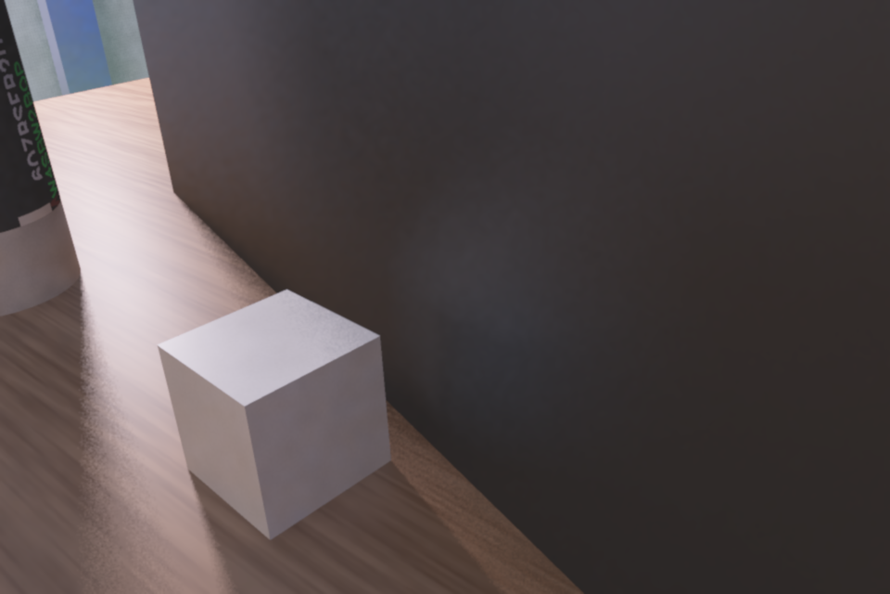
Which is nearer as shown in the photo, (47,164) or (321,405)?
(321,405)

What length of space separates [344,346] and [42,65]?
13.210ft

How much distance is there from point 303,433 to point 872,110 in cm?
17.2

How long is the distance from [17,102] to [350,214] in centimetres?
18.9

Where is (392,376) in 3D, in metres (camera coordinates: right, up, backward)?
(-0.019, -0.029, -0.283)

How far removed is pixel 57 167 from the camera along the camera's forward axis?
1.894 ft

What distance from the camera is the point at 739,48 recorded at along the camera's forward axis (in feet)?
0.403

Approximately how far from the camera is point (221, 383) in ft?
0.724

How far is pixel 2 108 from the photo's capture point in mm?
344

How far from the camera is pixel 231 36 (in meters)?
0.329

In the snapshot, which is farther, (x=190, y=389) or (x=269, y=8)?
(x=269, y=8)

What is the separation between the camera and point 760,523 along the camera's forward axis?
14.8 cm

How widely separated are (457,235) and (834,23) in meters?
0.119

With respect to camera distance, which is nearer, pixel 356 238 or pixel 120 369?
pixel 356 238

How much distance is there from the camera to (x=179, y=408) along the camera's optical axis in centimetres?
24.8

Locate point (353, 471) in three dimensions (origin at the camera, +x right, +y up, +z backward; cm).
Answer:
(-3.0, -5.7, -25.2)

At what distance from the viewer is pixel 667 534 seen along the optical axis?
17.3 centimetres
